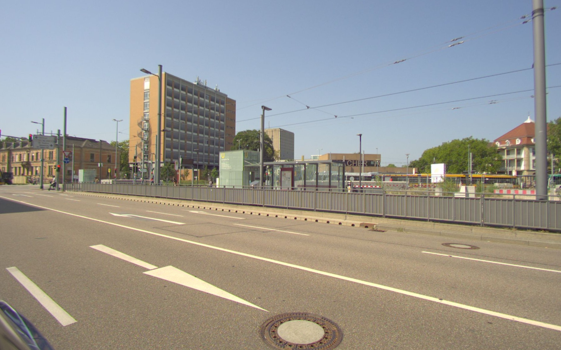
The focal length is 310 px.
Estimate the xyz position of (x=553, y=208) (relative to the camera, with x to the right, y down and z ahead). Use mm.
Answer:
(6907, 823, 8118)

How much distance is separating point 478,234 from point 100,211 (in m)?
14.3

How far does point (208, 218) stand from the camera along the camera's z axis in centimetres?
1207

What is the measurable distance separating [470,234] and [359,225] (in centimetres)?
324

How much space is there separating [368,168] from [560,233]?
6764cm

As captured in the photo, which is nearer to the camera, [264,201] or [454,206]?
[454,206]

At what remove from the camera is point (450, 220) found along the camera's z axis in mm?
9914

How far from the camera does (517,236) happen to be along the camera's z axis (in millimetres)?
8318

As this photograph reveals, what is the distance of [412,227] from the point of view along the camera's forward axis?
997cm

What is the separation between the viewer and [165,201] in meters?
19.7

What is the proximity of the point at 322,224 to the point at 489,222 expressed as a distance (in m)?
4.97

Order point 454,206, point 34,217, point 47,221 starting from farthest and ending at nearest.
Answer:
point 34,217 → point 47,221 → point 454,206

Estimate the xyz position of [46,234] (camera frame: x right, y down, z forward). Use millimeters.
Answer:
(-6011, 1495, 7901)

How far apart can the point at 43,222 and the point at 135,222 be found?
114 inches

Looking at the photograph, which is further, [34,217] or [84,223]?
[34,217]

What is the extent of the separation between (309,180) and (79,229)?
1898 centimetres

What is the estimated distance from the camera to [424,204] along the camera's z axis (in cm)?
1007

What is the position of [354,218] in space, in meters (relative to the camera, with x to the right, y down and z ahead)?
(2.69, 1.52, 11.40)

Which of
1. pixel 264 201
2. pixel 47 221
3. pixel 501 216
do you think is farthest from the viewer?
pixel 264 201

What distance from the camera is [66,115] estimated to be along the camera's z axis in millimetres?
33772

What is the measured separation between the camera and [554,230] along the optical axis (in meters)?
8.31

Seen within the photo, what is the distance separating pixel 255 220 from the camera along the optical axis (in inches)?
459

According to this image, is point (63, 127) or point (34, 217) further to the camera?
point (63, 127)
